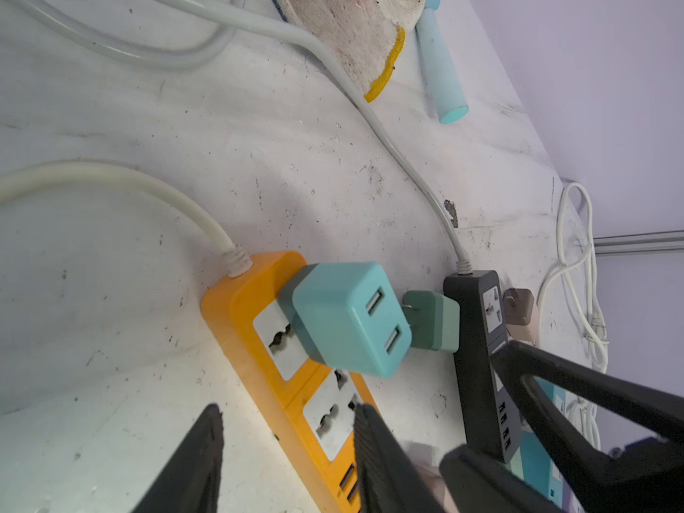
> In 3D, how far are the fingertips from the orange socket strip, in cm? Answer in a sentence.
Distance is 5.6 centimetres.
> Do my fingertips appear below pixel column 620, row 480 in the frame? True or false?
False.
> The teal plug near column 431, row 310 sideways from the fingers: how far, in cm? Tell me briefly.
10.5 centimetres right.
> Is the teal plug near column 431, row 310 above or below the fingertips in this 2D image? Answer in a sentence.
The teal plug near column 431, row 310 appears above the fingertips in the 2D image.
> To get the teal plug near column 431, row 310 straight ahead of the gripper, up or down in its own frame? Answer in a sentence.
It's down.
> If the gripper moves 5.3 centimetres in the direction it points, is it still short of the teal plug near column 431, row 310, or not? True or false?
true
